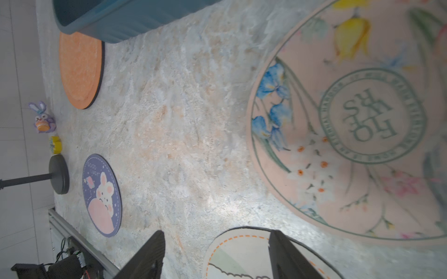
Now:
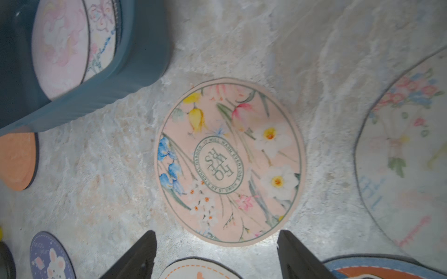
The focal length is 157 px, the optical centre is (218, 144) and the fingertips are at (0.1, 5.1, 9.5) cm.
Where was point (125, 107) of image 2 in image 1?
[222, 17]
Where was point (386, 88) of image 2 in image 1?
out of view
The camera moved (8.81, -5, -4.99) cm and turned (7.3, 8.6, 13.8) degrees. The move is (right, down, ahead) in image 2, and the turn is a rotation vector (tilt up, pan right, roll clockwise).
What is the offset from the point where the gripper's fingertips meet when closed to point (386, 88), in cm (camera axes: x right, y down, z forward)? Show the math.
Same point in image 1: out of view, so can't triangulate
Estimated depth ≈ 12.9 cm
Right of the camera ≈ 13.9 cm
Down from the camera ≈ -4.3 cm
Offset = (right, down, depth) - fingertips = (13.9, -4.3, 12.9) - (0.1, 5.1, 9.5) = (13.8, -9.4, 3.4) cm
Would closing now pinch that exact spot? no
